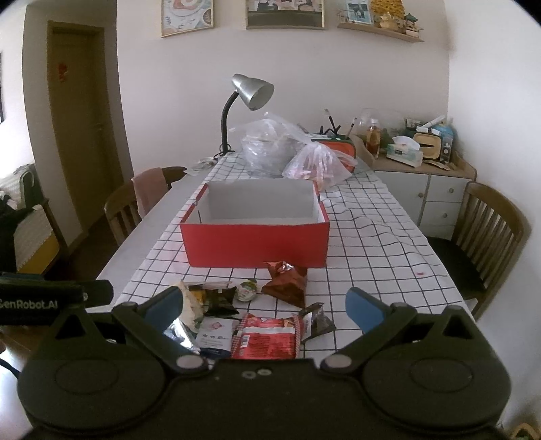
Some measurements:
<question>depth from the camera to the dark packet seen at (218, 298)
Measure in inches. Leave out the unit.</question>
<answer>15.6</answer>
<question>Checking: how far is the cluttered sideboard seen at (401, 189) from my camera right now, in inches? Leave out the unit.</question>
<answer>38.8</answer>
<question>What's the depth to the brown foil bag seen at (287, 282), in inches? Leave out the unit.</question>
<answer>16.0</answer>
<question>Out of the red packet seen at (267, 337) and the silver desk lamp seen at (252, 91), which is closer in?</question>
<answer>red packet</answer>
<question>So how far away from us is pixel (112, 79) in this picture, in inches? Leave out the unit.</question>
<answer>79.8</answer>
